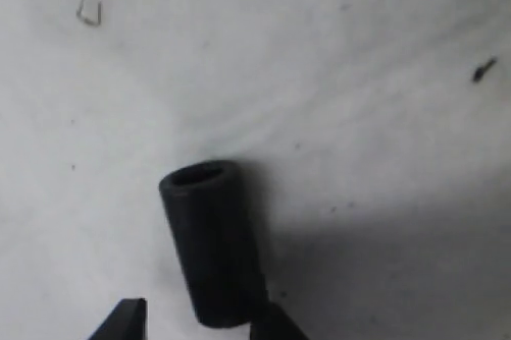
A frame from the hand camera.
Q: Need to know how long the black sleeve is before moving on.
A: I'd say 1.5 inches.
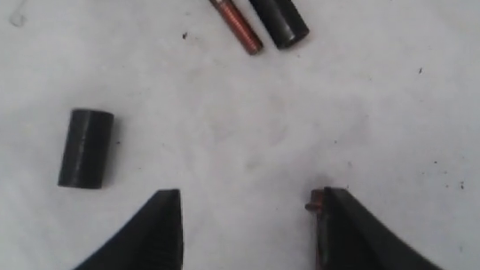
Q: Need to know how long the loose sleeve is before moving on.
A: I'd say 1.3 inches.
